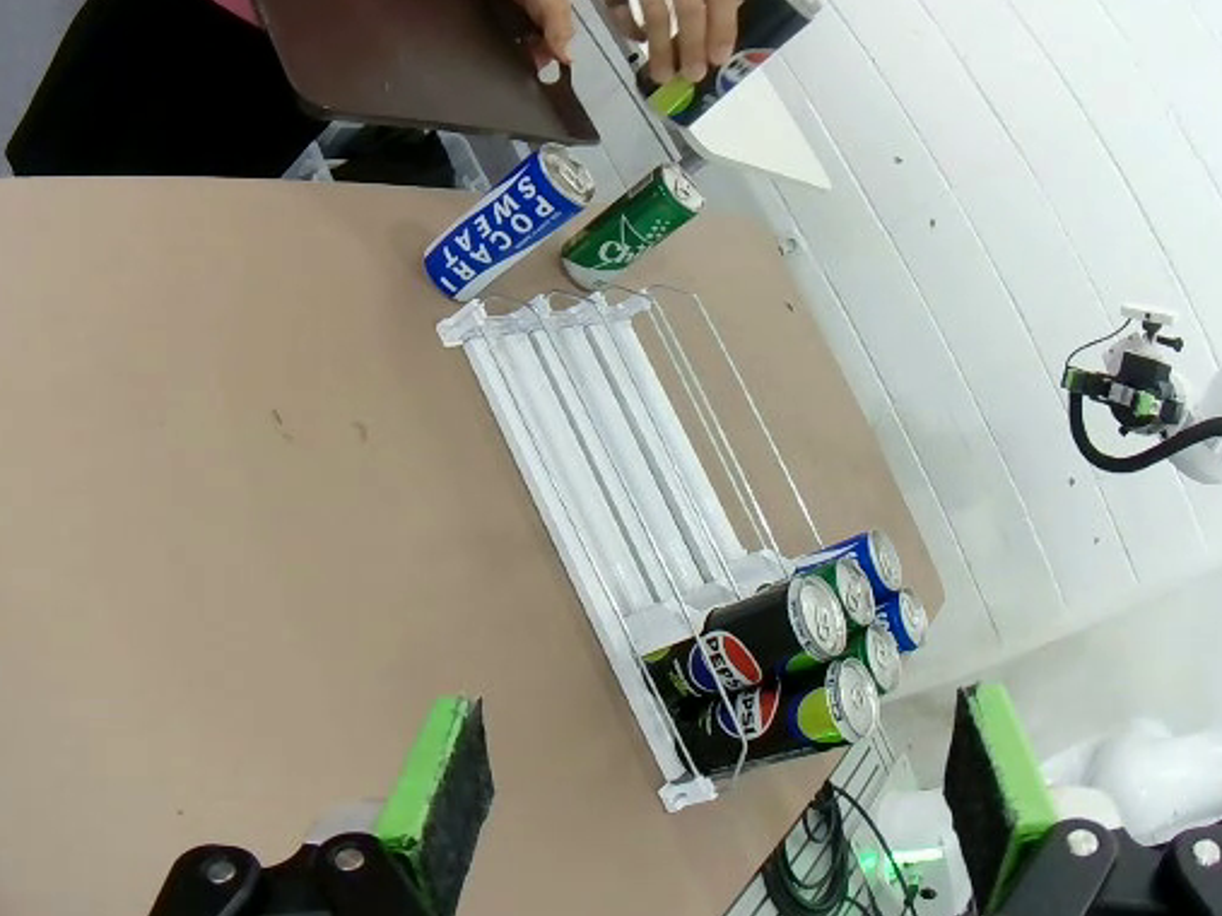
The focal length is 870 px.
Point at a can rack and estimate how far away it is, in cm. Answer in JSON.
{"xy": [603, 451], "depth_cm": 67.0}
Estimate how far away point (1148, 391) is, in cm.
84.3
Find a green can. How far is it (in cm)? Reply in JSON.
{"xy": [664, 201], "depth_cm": 68.2}
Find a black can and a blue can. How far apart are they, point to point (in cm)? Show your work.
Black can: pixel (818, 712), depth ≈ 50.7 cm
Blue can: pixel (550, 186), depth ≈ 55.0 cm
Gap across the image ≈ 37.1 cm
Depth gap = 55.0 - 50.7 = 4.3 cm
Total distance = √(gap across the image² + depth gap²) = √(37.1² + 4.3²) = 37.3 cm
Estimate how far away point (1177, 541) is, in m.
1.674
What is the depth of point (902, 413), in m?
2.050
